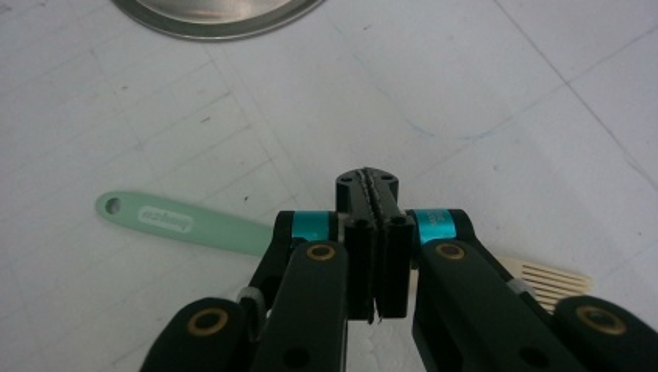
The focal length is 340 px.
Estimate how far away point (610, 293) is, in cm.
13.2
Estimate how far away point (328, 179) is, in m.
0.147
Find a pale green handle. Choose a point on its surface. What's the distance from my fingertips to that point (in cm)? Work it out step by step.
Where the fingertips would meet: pixel (356, 205), depth ≈ 11.2 cm
Pale green handle: pixel (146, 213), depth ≈ 14.0 cm
Forward = object depth - fingertip depth = 14.0 - 11.2 = 2.8 cm
Right of the fingertips ≈ -8.5 cm
Down from the fingertips ≈ 0.5 cm
Straight-line distance = √(forward² + right² + down²) = √(2.8² + (-8.5)² + 0.5²) = 9.0 cm
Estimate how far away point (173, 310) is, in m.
0.138
